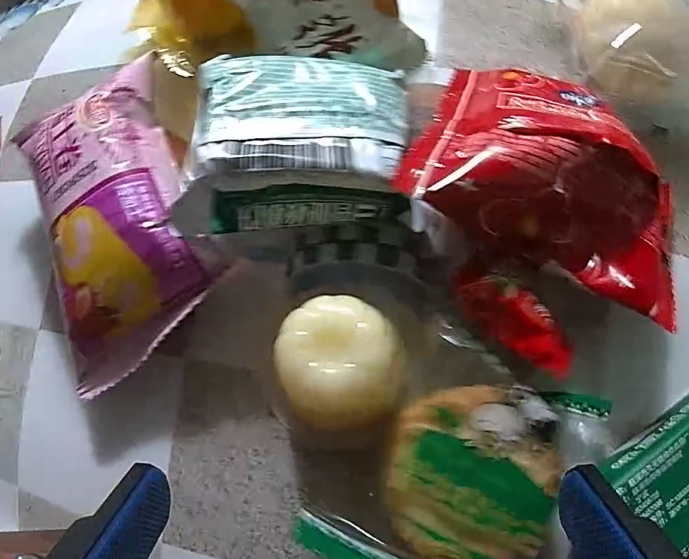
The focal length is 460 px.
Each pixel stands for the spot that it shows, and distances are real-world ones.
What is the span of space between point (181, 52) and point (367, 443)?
0.150m

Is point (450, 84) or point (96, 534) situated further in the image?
point (450, 84)

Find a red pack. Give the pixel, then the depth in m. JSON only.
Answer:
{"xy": [544, 194], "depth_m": 0.111}

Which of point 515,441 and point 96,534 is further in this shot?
point 515,441

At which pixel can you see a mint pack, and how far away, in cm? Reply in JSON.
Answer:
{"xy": [300, 128], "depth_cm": 11.7}

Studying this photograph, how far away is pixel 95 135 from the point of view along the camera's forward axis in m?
0.121

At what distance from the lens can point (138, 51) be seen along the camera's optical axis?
0.592ft

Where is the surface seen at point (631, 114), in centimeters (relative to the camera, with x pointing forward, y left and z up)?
(14.7, -10.9, 6.8)

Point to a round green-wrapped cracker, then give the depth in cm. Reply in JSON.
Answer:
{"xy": [468, 481], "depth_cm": 10.2}

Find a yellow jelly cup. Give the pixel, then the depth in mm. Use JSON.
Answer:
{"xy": [336, 372], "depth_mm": 100}

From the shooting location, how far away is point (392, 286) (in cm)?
14.0

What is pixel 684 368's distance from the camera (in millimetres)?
125

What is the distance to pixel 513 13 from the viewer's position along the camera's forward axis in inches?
6.73

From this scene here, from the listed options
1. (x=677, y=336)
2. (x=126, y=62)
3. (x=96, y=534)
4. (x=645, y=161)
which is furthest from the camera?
(x=126, y=62)

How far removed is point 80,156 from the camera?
11.9 cm

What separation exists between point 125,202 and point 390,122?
0.250 ft

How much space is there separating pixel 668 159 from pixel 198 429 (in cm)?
19.8

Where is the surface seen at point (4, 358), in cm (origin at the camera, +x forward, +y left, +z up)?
(14.4, 13.4, -2.6)

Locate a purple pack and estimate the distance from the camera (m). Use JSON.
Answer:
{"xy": [114, 240], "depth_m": 0.114}

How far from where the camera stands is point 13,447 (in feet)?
0.438

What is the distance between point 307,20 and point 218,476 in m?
0.152

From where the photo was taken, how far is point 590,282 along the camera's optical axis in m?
0.114

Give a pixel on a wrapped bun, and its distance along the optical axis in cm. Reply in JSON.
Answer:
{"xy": [638, 30], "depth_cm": 12.3}
